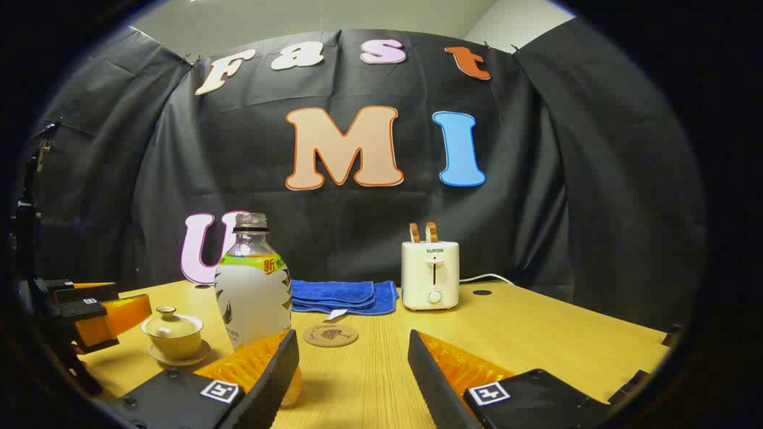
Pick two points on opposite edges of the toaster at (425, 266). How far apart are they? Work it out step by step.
Physical size ≈ 12.4 cm
Edge pixels: (402, 266), (459, 266)
Apparent size = 459 - 402 = 57 px
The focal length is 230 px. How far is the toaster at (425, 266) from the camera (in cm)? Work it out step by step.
Depth = focal length × physical size / apparent size = 230 × 12.4 / 57 = 50.0 cm
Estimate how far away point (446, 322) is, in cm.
40.0
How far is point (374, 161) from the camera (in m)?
0.696
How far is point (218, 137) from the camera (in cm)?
72.9
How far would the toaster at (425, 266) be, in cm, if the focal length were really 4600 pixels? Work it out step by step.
Depth = focal length × physical size / apparent size = 4600 × 12.4 / 57 = 1000.7 cm
